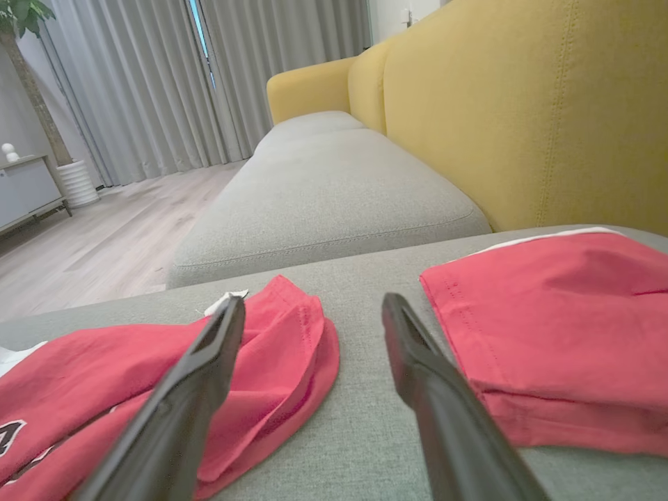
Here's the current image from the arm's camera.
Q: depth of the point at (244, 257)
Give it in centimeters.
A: 54.7 centimeters
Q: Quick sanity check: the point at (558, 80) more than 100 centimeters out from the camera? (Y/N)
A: N
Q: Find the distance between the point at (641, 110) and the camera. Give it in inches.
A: 17.2 inches
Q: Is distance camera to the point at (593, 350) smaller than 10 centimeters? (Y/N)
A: N
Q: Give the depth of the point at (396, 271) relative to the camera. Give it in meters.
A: 0.350 meters
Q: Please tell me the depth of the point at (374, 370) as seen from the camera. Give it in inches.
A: 9.1 inches
